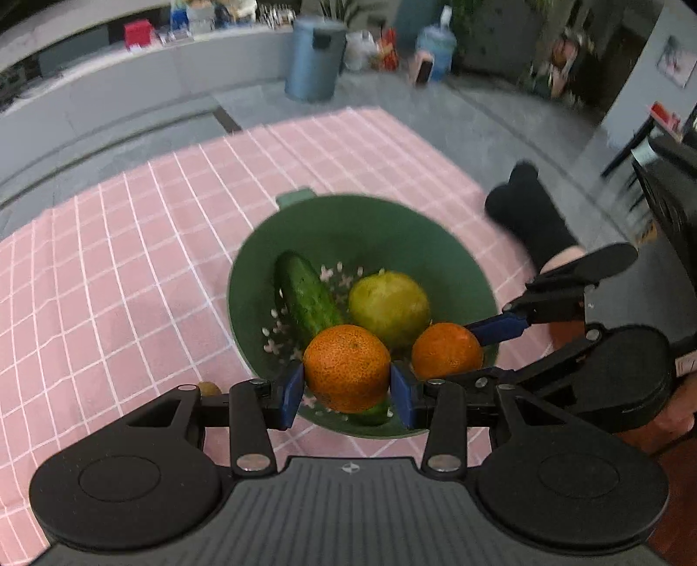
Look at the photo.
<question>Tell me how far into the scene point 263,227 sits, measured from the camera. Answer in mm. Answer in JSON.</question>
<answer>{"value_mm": 229}</answer>
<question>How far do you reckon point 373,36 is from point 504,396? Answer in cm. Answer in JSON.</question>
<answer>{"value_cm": 244.9}</answer>
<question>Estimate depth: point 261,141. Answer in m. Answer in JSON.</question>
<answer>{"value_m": 0.414}</answer>
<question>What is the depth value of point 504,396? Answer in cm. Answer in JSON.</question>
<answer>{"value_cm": 8.7}</answer>
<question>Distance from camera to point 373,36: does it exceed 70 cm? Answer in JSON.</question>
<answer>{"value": true}</answer>
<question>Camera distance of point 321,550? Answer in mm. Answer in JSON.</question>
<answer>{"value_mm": 42}</answer>
